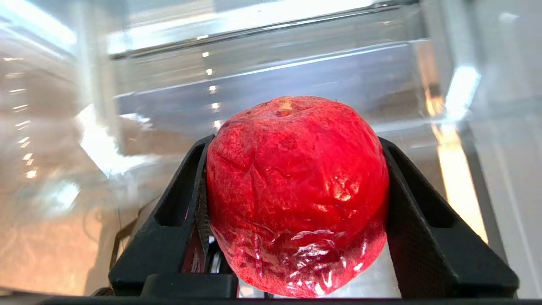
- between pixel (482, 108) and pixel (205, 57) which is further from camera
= pixel (205, 57)
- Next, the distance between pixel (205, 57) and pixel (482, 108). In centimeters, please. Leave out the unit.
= 37.8
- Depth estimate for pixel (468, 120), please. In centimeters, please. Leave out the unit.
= 33.7
